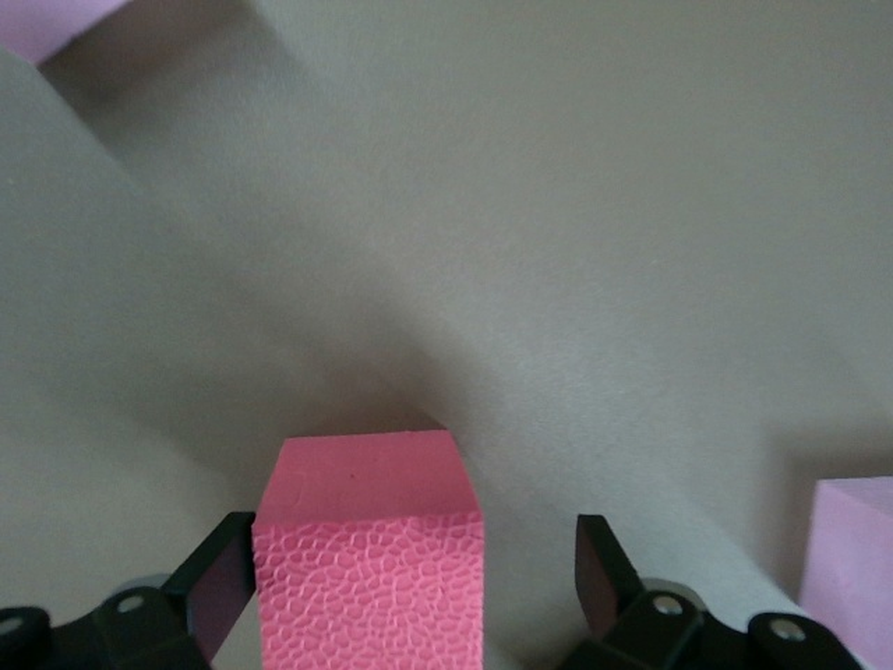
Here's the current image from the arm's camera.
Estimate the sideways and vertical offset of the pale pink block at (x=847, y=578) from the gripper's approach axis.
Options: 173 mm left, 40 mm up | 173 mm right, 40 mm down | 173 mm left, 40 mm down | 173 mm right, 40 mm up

173 mm right, 40 mm down

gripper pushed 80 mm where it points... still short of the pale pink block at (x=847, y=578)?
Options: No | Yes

No

